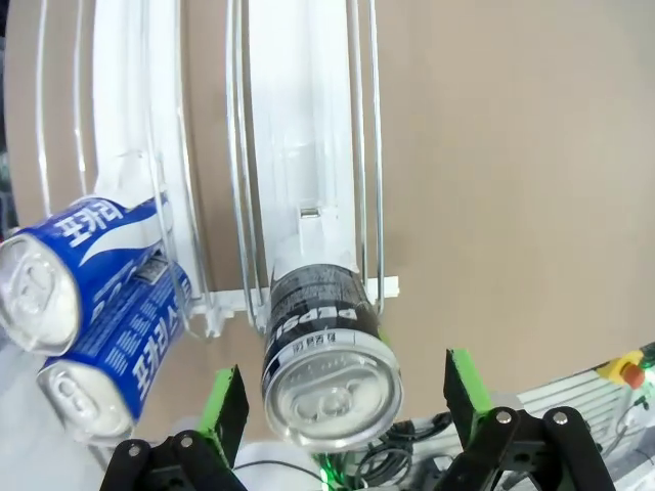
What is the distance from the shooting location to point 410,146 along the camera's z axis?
251 millimetres

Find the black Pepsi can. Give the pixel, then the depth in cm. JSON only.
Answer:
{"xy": [318, 324], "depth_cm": 14.0}

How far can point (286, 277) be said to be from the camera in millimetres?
191

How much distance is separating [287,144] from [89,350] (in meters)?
0.173

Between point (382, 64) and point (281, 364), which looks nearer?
point (281, 364)

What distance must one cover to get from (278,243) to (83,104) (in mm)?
183

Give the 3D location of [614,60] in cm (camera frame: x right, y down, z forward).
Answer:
(26.6, -19.5, 24.0)

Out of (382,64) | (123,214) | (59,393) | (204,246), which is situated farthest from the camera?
(204,246)

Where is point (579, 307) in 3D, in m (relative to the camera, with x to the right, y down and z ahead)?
(0.251, 0.044, 0.321)

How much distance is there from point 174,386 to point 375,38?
321mm

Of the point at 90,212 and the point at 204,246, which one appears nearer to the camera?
the point at 90,212

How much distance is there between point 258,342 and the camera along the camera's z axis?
28.8 centimetres

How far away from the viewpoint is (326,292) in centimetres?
16.3

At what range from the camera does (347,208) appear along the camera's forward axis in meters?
0.254

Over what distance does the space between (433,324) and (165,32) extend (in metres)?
0.307

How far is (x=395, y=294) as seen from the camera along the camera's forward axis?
284 millimetres

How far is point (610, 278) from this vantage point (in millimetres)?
316

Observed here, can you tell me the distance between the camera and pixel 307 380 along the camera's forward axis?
130 mm
